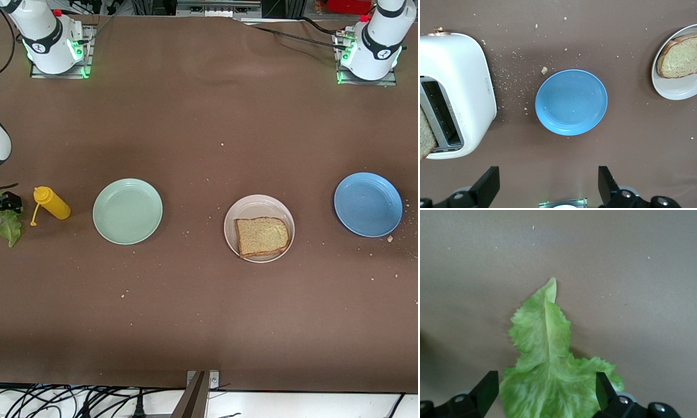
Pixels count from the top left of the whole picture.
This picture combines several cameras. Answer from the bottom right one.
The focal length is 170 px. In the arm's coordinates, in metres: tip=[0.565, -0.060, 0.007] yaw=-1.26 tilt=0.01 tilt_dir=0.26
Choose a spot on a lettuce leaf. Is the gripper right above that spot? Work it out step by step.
Lettuce leaf: pixel (546, 353)
Spot straight below the gripper: (548, 375)
Offset right in the picture: about -0.002 m
Offset up in the picture: about 0.024 m
Picture right, in the arm's axes = (cos(yaw), sin(yaw)) = (cos(-1.26), sin(-1.26)) = (0.306, -0.952)
Picture up, in the arm's axes = (-sin(yaw), cos(yaw)) = (0.952, 0.306)
Move = offset right * picture right + offset up * picture up = -0.002 * (0.306, -0.952) + 0.024 * (0.952, 0.306) = (0.022, 0.009) m
New position = tip + move = (0.565, -0.060) + (0.022, 0.009) = (0.587, -0.051) m
Length of the move = sqrt(0.022^2 + 0.009^2) = 0.024 m
Lined up (within 0.02 m)? 0.024 >= 0.02, so no
